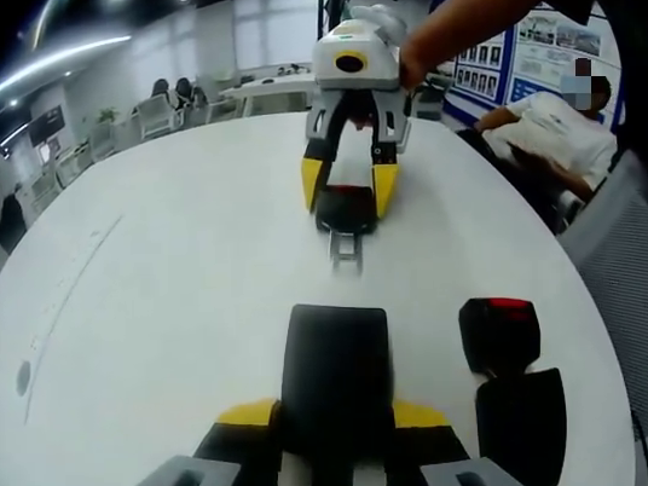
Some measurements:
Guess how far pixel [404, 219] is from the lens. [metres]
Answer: About 0.241 metres from the camera.
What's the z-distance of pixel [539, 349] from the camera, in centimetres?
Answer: 10.9 centimetres or so.
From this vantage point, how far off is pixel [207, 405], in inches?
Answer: Roughly 4.4 inches from the viewpoint.
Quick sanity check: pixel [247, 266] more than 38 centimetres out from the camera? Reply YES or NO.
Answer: NO
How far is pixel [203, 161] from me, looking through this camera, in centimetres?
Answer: Maybe 37.9 centimetres.
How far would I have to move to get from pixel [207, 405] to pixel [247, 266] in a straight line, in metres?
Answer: roughly 0.108 metres
